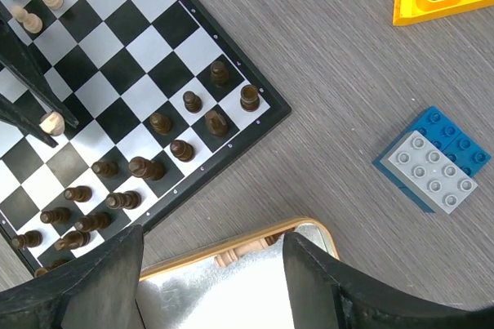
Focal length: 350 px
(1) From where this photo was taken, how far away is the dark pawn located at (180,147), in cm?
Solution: 27.7 cm.
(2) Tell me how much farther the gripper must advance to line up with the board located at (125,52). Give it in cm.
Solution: 22.3 cm.
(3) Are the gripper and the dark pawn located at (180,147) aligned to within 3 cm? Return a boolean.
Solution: False
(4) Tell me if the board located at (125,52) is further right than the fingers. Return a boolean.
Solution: False
